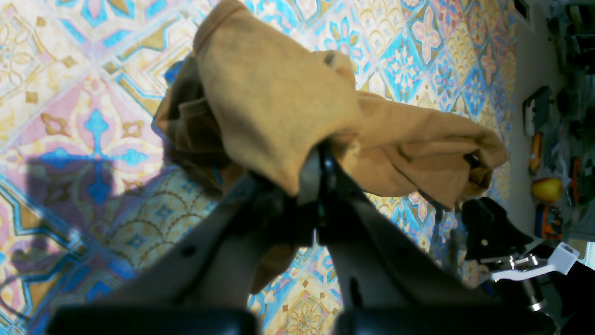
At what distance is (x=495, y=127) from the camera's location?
60.5 centimetres

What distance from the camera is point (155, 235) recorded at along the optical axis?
206 mm

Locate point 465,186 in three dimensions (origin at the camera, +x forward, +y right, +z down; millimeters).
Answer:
(485, 314, 31)

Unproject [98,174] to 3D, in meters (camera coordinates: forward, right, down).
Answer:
(0.184, -0.149, 0.003)

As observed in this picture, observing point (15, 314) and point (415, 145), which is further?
point (415, 145)

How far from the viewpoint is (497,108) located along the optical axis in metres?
0.605

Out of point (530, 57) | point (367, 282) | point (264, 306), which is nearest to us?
point (367, 282)

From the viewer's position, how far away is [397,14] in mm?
379

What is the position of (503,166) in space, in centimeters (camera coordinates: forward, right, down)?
(65.0, 52.3, -0.8)

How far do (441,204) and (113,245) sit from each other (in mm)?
474

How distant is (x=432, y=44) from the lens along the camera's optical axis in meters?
0.435

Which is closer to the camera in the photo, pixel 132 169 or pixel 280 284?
pixel 132 169

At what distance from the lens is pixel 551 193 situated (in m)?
0.795

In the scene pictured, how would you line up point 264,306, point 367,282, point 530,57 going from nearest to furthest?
1. point 367,282
2. point 264,306
3. point 530,57

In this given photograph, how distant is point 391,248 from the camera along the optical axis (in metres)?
0.064

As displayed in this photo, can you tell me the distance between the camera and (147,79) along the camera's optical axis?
198mm

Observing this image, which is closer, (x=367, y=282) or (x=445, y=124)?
(x=367, y=282)

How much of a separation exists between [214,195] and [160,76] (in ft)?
0.356

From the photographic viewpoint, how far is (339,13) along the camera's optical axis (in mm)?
314

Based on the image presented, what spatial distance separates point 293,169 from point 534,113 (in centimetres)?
95.2

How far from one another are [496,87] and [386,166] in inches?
17.87

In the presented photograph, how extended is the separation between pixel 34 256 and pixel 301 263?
226 mm

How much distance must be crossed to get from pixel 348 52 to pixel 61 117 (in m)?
0.297
